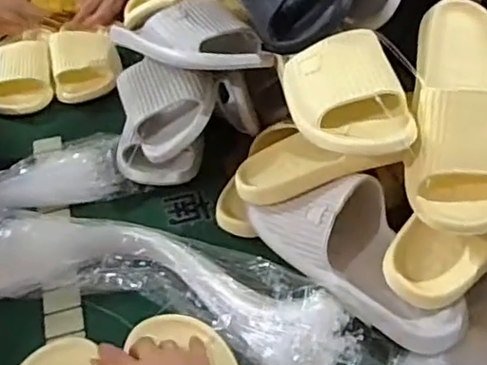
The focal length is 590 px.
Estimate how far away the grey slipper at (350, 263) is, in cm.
59.8
